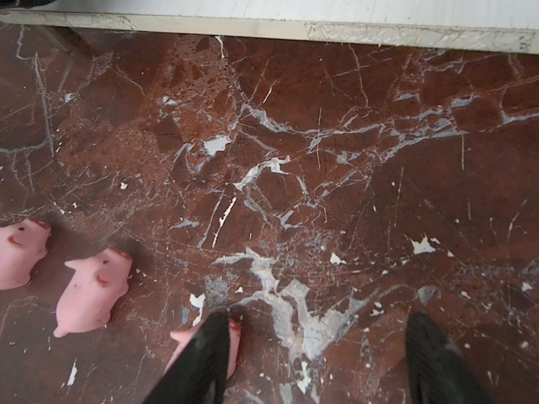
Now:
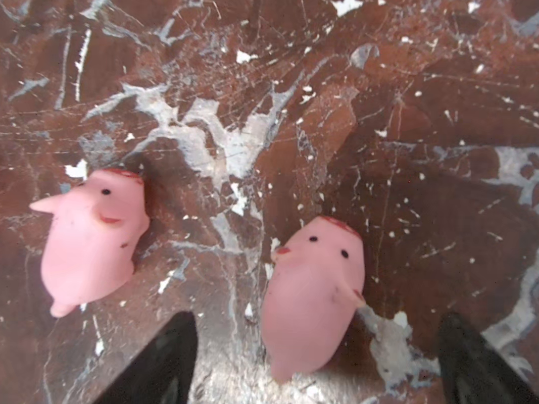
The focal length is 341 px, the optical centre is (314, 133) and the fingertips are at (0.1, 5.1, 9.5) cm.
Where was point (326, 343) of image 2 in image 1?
out of view
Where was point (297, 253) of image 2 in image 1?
out of view
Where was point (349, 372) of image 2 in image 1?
out of view
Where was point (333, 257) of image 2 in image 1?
out of view
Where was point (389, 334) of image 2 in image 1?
out of view
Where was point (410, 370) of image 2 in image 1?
out of view
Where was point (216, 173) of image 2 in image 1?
[293, 348]
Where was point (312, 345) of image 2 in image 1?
out of view
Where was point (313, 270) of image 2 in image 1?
out of view
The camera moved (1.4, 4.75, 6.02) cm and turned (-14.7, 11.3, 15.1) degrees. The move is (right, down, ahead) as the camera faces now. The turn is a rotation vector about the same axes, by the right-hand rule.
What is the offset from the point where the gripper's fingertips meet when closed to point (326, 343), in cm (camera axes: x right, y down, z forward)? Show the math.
Same point in image 1: out of view, so can't triangulate
Estimated depth ~ 11.0 cm
Right of the camera ~ 0.4 cm
Down from the camera ~ 6.3 cm
Offset = (right, down, depth) - fingertips = (0.4, 6.3, 11.0) - (0.1, 5.1, 9.5) = (0.3, 1.2, 1.5) cm
Between the fingers? maybe
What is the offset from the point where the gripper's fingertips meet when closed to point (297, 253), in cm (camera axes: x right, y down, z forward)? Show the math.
Same point in image 1: out of view, so can't triangulate
Estimated depth ~ 11.3 cm
Right of the camera ~ -0.6 cm
Down from the camera ~ 3.7 cm
Offset = (right, down, depth) - fingertips = (-0.6, 3.7, 11.3) - (0.1, 5.1, 9.5) = (-0.7, -1.4, 1.8) cm
Between the fingers? no
